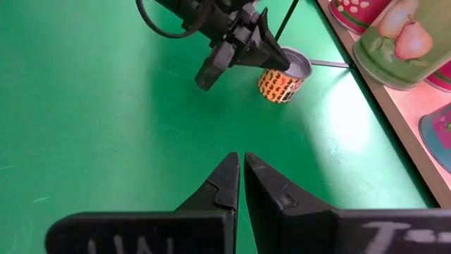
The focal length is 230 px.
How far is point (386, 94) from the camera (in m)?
0.201
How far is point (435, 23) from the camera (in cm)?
16.2
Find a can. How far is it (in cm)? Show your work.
Location: (279, 83)
Endpoints: (267, 98), (301, 54)
Size in the image = √((301 − 267)² + (98 − 54)²) = 56 px
True size ≈ 8.4 cm
Distance from the camera = focal length × true size ÷ size in the image = 230 × 8.4 ÷ 56 = 34.5 cm
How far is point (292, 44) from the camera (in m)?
0.463
